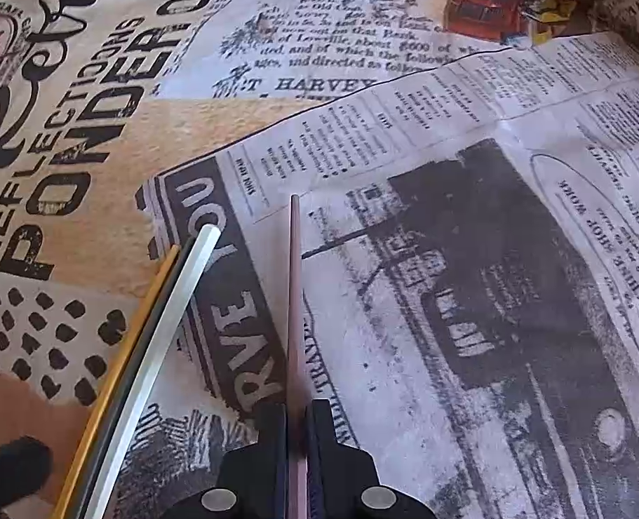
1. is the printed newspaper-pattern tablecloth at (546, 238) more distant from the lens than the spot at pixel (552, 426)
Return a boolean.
True
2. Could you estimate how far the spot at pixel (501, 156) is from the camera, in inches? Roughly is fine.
7 inches
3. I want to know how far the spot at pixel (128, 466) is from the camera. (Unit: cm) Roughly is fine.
12 centimeters
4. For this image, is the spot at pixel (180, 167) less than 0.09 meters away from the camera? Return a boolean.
False
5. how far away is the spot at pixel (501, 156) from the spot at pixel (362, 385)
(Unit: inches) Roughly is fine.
4 inches
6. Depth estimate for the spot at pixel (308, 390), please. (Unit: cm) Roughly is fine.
13 centimeters
